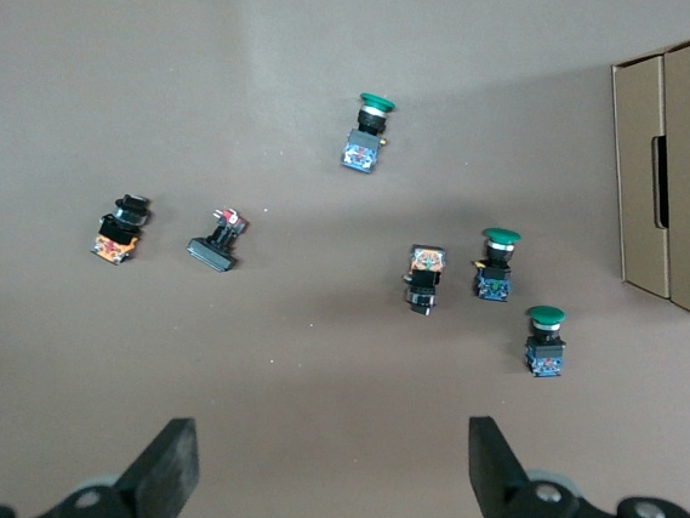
The spot at pixel 74,437 sits 61 centimetres from the camera.
Between the spot at pixel 672,249 and the spot at pixel 262,468, the more distant from the lens is the spot at pixel 262,468.
From where the picture was taken, the spot at pixel 536,345 is about 54 centimetres away.
As far as I can tell, the spot at pixel 552,180 is 52 centimetres from the camera.
Relative to the camera, the spot at pixel 106,44 sits at a depth of 51 centimetres.
The image puts the spot at pixel 269,24 at a depth of 50 centimetres.
Between the spot at pixel 552,180 and the spot at pixel 106,44, the distance is 51 centimetres.
In the real scene, the spot at pixel 672,249 and the spot at pixel 269,24 are separated by 46 centimetres, point to point.
